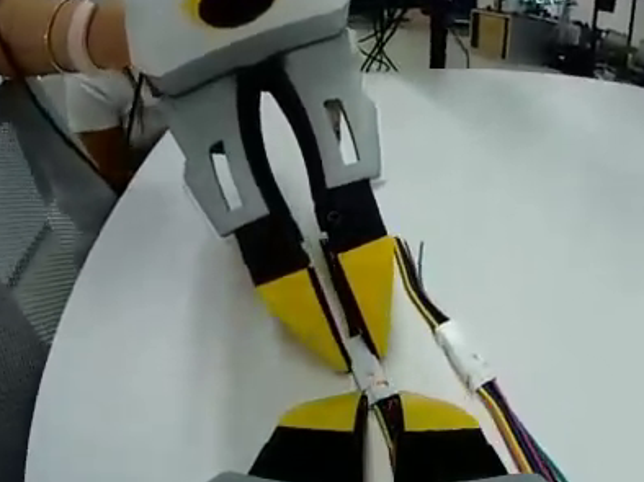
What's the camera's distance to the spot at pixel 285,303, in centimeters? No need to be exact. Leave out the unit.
13
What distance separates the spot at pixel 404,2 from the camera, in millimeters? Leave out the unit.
458
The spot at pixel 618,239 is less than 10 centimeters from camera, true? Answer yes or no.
No.
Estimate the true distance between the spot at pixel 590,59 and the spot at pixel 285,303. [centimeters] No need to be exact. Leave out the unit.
529
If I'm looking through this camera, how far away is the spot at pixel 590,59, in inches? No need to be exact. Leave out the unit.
123
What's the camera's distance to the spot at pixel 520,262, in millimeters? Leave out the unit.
173
